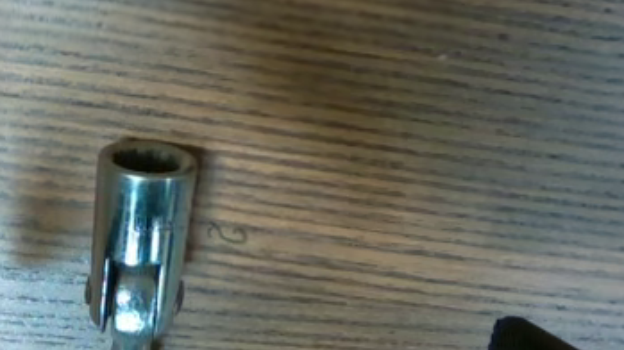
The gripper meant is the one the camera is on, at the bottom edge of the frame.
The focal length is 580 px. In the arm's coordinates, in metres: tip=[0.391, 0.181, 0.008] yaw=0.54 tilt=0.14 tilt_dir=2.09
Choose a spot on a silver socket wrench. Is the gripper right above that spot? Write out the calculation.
Silver socket wrench: pixel (138, 238)
Where the gripper would land: (228, 278)
Offset right in the image ≈ -0.014 m
Offset up in the image ≈ 0.017 m
Image right, in the arm's axes = (cos(yaw), sin(yaw)) = (cos(0.54), sin(0.54)) = (0.858, 0.514)
Image up, in the arm's axes = (-sin(yaw), cos(yaw)) = (-0.514, 0.858)
Move = offset right × image right + offset up × image up = -0.014 × (0.858, 0.514) + 0.017 × (-0.514, 0.858) = (-0.021, 0.007) m
New position = tip + move = (0.391, 0.181) + (-0.021, 0.007) = (0.370, 0.188) m
Length of the move = √((-0.021)² + 0.007²) = 0.022 m
Lined up (within 0.02 m)? 0.022 ≥ 0.02, so no
